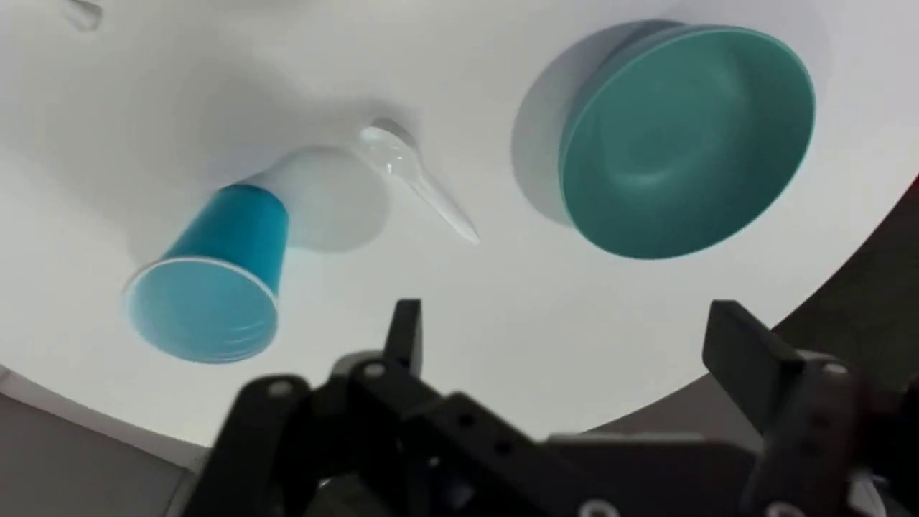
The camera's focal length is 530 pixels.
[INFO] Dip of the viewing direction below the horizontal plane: 52°
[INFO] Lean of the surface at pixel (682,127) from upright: 88°
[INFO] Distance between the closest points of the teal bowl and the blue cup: 20.0 centimetres
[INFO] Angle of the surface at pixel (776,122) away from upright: 21°
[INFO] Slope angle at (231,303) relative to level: 12°
